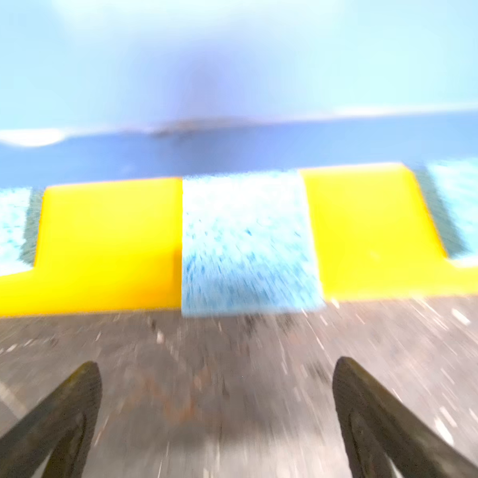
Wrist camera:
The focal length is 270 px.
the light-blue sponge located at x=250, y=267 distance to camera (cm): 14.8
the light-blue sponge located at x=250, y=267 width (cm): 7.3
